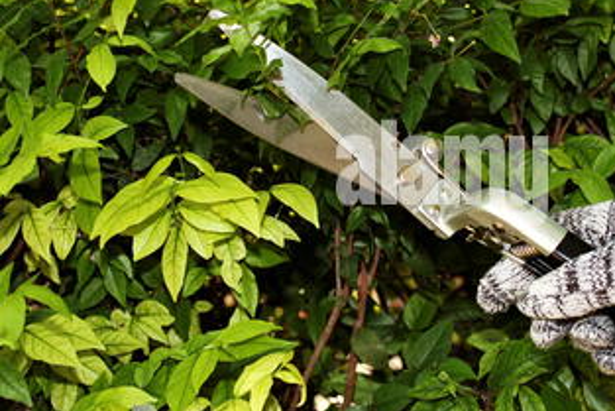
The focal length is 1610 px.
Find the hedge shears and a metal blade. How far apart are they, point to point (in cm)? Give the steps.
Hedge shears: pixel (395, 170), depth ≈ 97.6 cm
Metal blade: pixel (362, 138), depth ≈ 96.9 cm
Difference in the image plane ≈ 2.7 cm
Depth difference = 97.6 - 96.9 = 0.7 cm
Straight-line distance = √(difference in the image plane² + depth difference²) = √(2.7² + 0.7²) = 2.8 cm
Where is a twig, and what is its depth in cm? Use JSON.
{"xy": [317, 351], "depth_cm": 114.4}
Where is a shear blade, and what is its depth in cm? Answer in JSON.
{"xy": [278, 128], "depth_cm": 99.9}
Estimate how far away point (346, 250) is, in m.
1.131
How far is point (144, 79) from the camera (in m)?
1.081
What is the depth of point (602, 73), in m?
1.166
